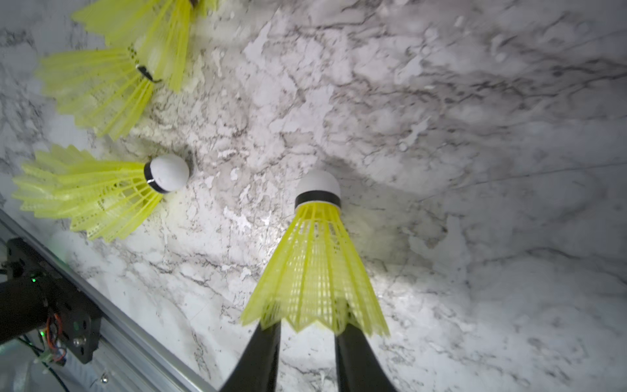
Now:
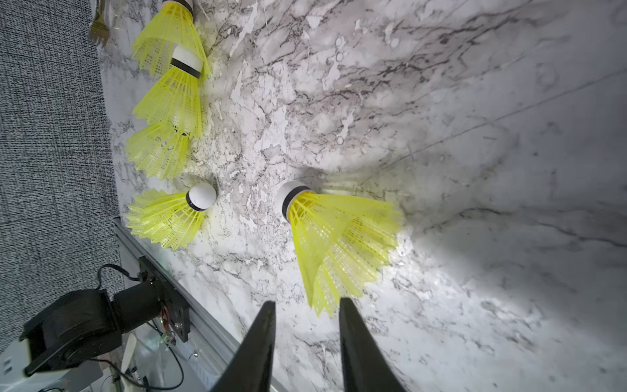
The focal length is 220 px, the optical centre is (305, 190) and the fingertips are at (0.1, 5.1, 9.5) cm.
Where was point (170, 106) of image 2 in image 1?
[148, 32]
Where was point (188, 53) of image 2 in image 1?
out of view
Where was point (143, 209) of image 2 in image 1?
[58, 176]
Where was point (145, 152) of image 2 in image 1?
[81, 88]
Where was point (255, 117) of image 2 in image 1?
[280, 89]
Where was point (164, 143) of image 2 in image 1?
[118, 84]
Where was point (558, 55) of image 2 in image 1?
out of view
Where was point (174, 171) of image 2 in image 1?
[121, 129]
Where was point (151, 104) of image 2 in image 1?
[114, 17]
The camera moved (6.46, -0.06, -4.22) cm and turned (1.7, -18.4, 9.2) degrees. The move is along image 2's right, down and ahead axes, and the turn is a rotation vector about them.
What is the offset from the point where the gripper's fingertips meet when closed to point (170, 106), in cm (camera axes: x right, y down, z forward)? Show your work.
In image 1: (148, 32)
Lens distortion: small
Corrected for the turn = (148, 32) rotated by (-1.7, 18.4, -9.2) degrees = (221, 83)
Disparity in x = 221 - 170 = 51 px
Pixels from centre = 221 - 305 = -84 px
Depth = (focal length * move right - pixels from centre * move ahead) / disparity = (220 * 6.46 - (-84) * (-4.22)) / 51 = (1421.2 - 354.48) / 51 = 1066.72 / 51 = 20.9 cm
Right of the camera ≈ -12.8 cm
Down from the camera ≈ -7.5 cm
From the fingertips = (right, down, depth) - fingertips = (-12.8, -7.5, 20.9) - (0.1, 5.1, 9.5) = (-12.9, -12.6, 11.4) cm
If I closed now, would that point be between the fingertips? no
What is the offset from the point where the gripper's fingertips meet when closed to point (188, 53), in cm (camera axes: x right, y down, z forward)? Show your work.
In image 1: out of view, so can't triangulate
Depth by eye ≈ 20.7 cm
Right of the camera ≈ -11.0 cm
Down from the camera ≈ -12.0 cm
From the fingertips = (right, down, depth) - fingertips = (-11.0, -12.0, 20.7) - (0.1, 5.1, 9.5) = (-11.1, -17.1, 11.2) cm
If I closed now, would that point be between the fingertips? no
